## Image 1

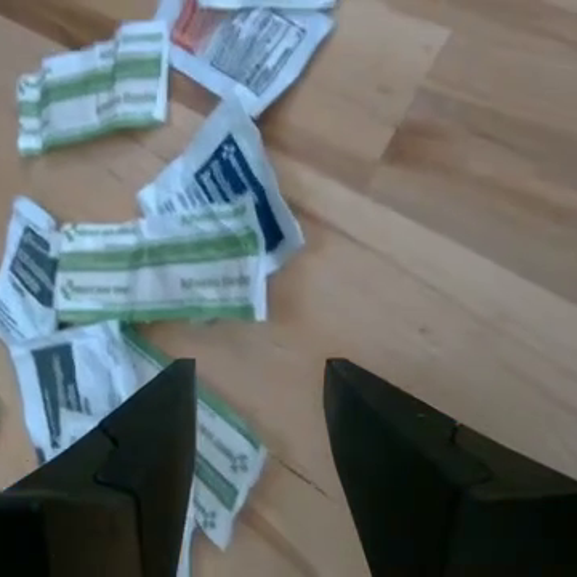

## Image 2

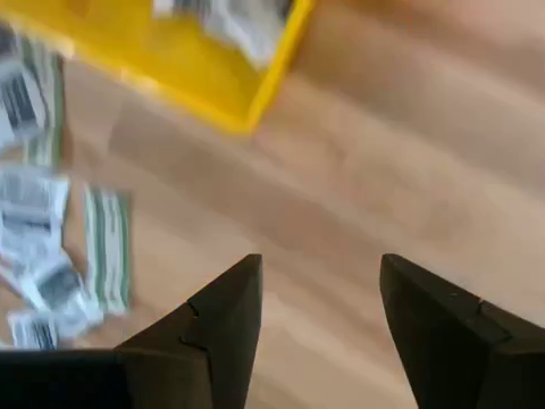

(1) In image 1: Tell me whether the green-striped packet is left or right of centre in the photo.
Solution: left
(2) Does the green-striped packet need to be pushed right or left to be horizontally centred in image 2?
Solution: right
